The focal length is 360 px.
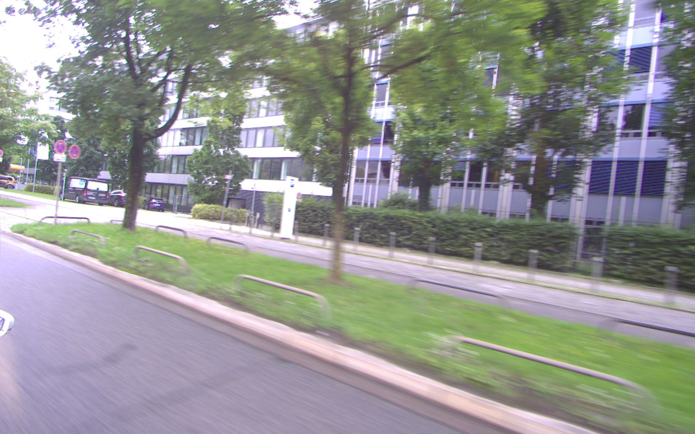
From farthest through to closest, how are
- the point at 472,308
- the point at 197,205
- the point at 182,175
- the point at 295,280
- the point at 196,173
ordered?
the point at 182,175
the point at 196,173
the point at 197,205
the point at 295,280
the point at 472,308

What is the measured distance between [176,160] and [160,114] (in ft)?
119

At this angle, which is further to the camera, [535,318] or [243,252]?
[243,252]

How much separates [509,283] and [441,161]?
44.4 feet

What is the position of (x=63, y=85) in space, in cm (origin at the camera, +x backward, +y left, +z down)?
(-996, 795, -378)

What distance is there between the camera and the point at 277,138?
2317 centimetres

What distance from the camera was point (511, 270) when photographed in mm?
14147

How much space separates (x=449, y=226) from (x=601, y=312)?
9.79m

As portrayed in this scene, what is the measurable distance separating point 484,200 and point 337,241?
788 inches

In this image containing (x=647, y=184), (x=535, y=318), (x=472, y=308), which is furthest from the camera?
(x=647, y=184)

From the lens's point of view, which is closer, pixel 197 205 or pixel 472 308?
pixel 472 308

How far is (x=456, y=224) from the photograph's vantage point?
16606 mm

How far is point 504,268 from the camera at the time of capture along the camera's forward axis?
15.0 meters

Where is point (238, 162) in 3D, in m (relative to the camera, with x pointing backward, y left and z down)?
(-30.51, 9.46, -5.26)

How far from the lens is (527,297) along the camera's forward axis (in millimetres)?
8103

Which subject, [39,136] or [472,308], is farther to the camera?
[39,136]

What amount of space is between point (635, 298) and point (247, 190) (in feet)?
114

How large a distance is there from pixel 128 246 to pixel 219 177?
2554 centimetres

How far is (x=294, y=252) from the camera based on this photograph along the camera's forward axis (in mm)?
12167

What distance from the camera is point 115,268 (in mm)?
7024

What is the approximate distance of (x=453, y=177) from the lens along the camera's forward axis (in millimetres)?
21496

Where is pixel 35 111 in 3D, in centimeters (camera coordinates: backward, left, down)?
(-2180, 1915, -678)

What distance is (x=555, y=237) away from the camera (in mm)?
14377
